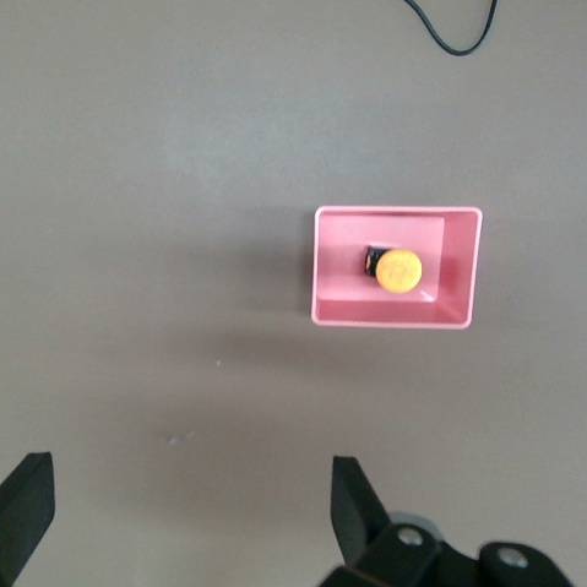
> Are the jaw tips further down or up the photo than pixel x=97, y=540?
up
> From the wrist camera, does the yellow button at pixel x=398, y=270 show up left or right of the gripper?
right
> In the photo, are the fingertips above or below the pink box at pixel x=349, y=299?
below
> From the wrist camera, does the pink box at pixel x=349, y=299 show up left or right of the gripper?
right
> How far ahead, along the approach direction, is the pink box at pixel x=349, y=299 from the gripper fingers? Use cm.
34.5 cm
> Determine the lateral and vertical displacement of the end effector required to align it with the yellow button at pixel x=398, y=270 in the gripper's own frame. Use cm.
right 16.0 cm, up 5.3 cm
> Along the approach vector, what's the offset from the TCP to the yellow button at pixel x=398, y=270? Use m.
0.252 m
